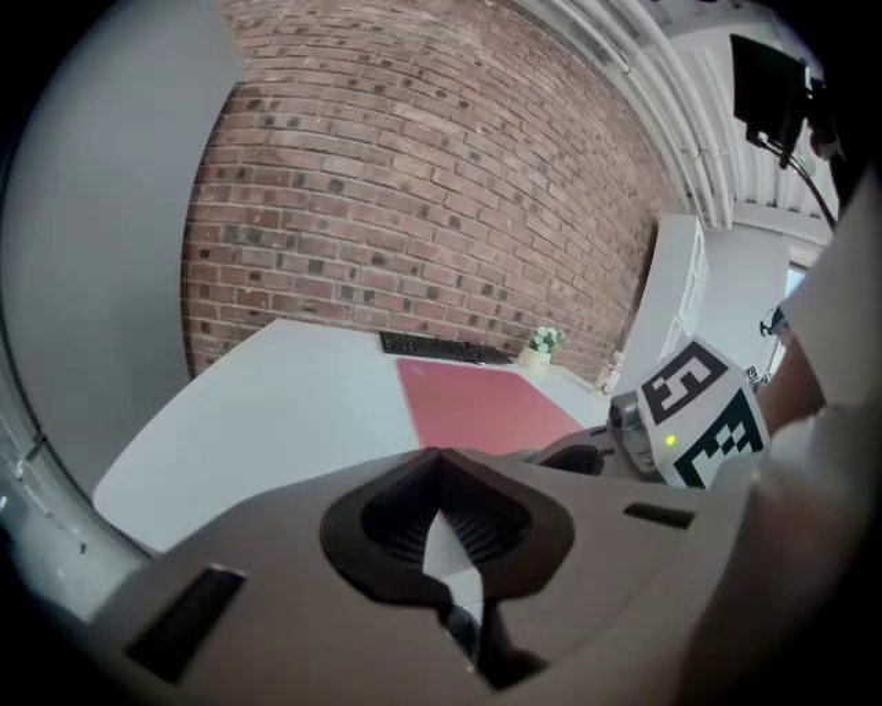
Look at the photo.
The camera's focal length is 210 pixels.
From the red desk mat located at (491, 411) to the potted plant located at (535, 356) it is 42.8 cm.
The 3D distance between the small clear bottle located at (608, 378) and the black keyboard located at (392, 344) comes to 76.0 cm.
